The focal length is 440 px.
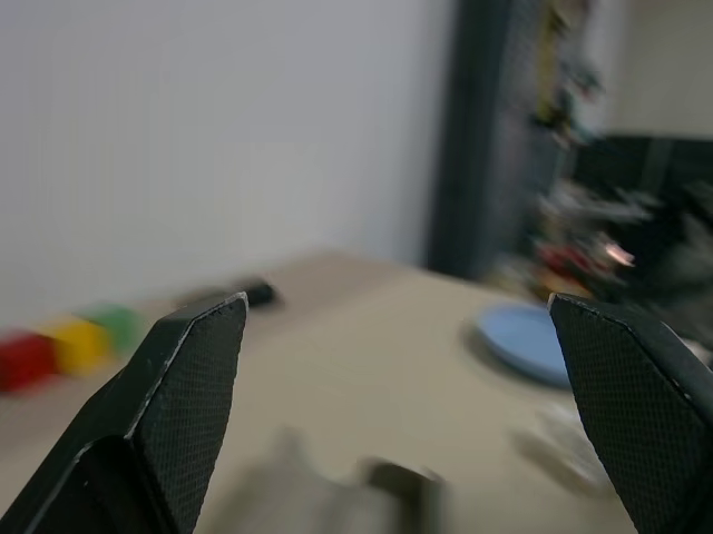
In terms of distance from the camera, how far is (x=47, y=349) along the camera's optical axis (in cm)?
41.9

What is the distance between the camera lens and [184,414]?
6.9 centimetres

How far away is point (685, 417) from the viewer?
0.198 ft

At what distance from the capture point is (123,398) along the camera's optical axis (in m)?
0.062

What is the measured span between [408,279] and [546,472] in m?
0.480

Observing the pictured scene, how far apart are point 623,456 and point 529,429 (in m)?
0.334

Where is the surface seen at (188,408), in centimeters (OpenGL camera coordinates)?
(-2.7, -2.3, -7.1)

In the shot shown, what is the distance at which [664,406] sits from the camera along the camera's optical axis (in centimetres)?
6.4

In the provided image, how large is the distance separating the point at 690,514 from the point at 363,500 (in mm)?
259

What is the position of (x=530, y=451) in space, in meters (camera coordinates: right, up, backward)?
(0.138, -0.145, -0.348)

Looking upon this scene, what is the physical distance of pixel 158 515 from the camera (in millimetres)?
64

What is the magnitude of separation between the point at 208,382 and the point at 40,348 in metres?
0.436

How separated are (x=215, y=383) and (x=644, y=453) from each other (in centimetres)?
7.4

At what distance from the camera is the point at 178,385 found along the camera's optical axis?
0.068 m

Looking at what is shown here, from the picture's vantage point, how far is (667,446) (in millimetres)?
64

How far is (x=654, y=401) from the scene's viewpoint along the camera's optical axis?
2.62 inches

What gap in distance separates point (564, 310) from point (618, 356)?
0.023 meters

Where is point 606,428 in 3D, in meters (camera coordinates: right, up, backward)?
(0.046, -0.029, -0.080)
